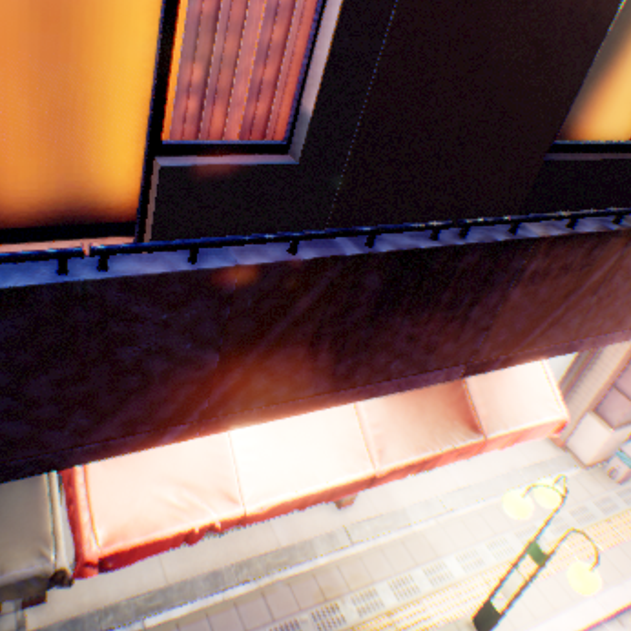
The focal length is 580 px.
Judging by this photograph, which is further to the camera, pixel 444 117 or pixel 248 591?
pixel 248 591

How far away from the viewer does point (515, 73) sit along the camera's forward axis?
15.2 feet

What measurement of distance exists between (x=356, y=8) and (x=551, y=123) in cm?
247

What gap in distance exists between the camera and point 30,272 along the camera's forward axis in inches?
87.2

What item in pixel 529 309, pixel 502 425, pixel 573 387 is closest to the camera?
pixel 529 309

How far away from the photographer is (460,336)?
160 inches

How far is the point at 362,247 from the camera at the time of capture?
3075 millimetres

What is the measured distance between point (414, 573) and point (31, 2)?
301 inches

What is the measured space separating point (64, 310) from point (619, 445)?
32.4ft

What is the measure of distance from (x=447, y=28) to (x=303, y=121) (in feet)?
3.92

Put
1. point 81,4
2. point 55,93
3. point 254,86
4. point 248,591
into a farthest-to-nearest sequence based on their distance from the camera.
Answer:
point 248,591 → point 254,86 → point 55,93 → point 81,4

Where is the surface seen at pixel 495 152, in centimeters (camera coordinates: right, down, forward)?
(151, -144, 513)

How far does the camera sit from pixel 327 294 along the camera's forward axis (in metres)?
3.10

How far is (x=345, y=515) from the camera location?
27.7ft

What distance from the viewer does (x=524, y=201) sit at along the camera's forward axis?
5.81 meters

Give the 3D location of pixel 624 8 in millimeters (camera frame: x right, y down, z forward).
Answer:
(2936, -2988, 5707)

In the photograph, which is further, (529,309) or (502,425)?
(502,425)

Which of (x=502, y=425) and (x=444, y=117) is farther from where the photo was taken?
(x=502, y=425)

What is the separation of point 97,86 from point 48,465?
7.53 feet

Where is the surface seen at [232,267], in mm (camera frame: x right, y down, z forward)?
(-388, -233, 2640)

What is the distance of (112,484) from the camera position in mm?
4463

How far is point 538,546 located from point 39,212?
5943 millimetres

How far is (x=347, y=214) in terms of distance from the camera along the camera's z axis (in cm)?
473
